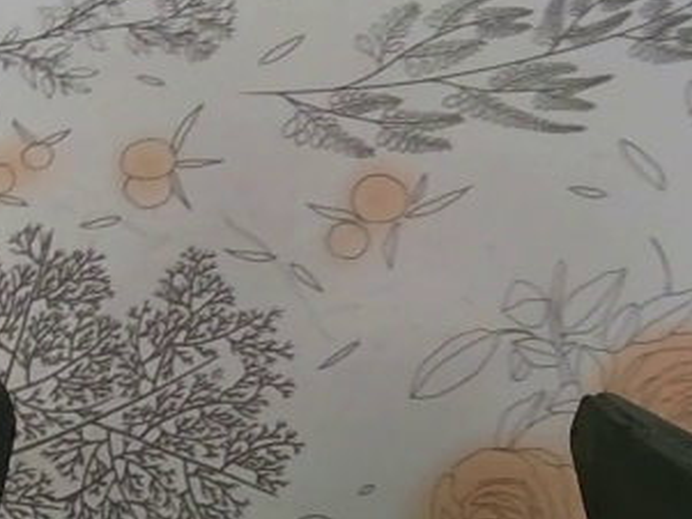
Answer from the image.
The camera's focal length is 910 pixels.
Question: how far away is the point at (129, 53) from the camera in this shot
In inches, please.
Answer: Maybe 7.4 in.

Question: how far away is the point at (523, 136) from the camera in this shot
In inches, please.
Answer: Maybe 7.5 in.

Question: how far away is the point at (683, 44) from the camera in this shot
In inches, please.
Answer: Maybe 7.8 in.

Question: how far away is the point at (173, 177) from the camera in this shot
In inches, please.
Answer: Maybe 7.2 in.

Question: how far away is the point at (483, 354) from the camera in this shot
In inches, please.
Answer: Maybe 7.0 in.

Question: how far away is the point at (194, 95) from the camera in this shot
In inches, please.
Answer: Maybe 7.4 in.

